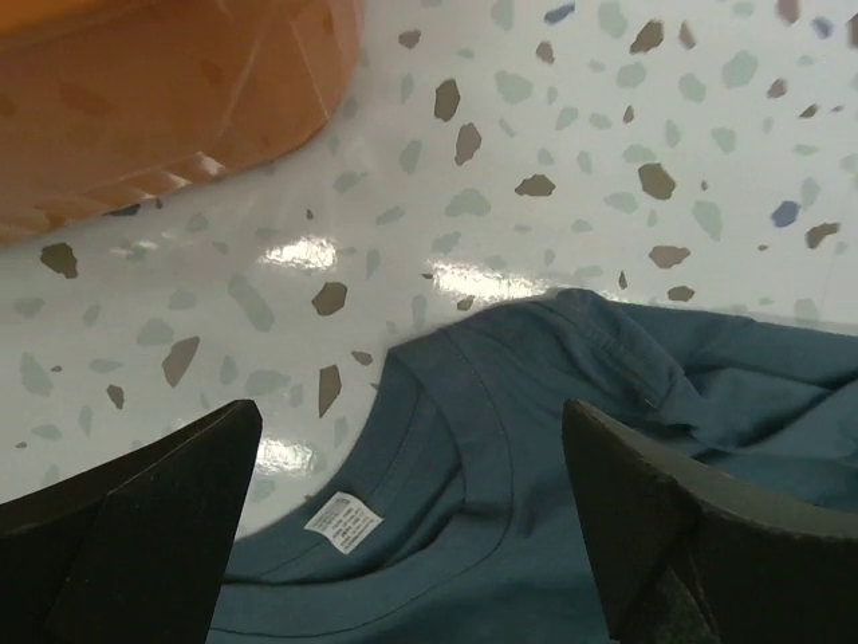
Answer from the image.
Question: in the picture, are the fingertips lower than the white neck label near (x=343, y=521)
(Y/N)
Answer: N

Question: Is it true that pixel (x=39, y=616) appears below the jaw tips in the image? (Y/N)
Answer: Y

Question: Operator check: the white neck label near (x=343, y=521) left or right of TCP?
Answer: Left

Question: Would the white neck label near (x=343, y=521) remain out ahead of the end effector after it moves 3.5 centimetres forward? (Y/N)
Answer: N

